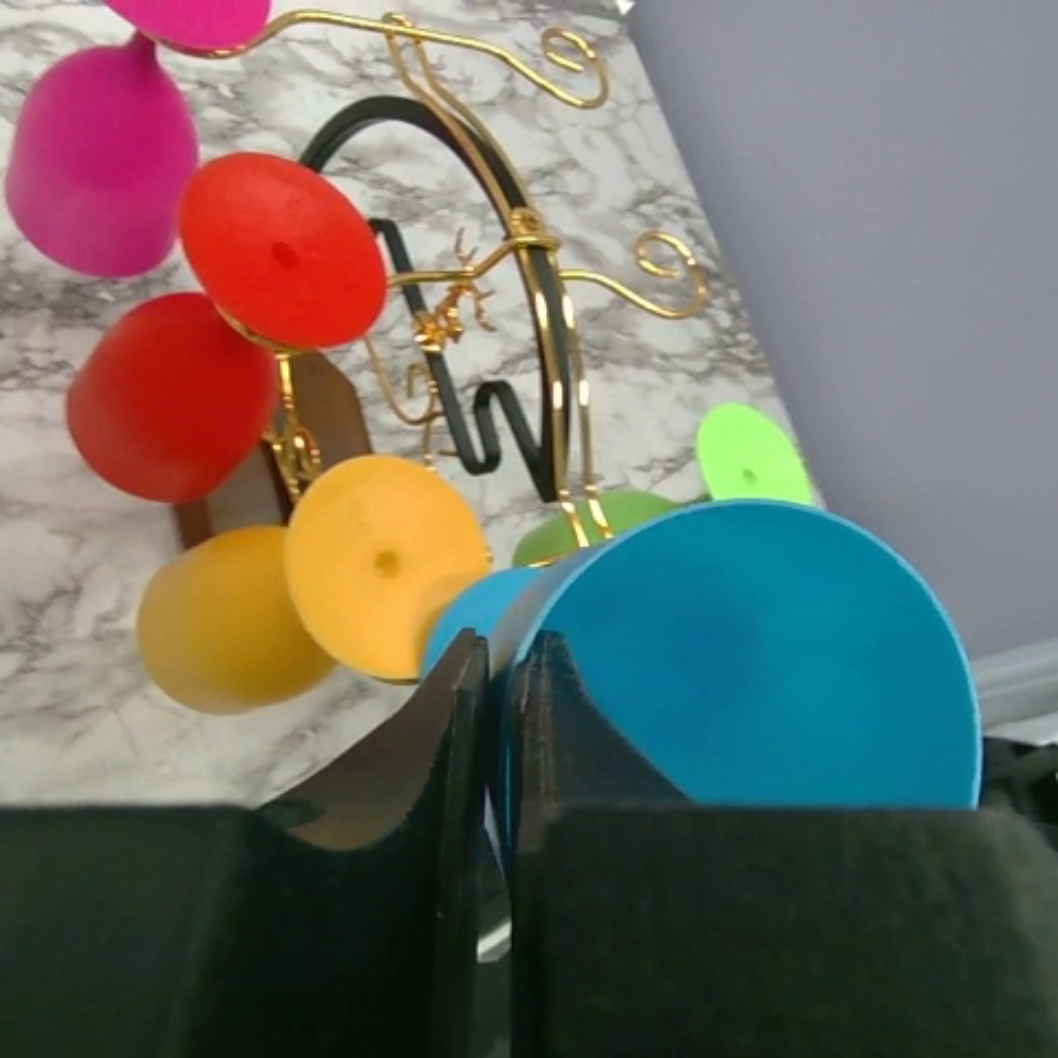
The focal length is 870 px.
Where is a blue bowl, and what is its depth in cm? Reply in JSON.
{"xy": [768, 651], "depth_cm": 17.5}
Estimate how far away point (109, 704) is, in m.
0.473
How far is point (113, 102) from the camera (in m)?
0.361
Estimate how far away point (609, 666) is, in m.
0.183
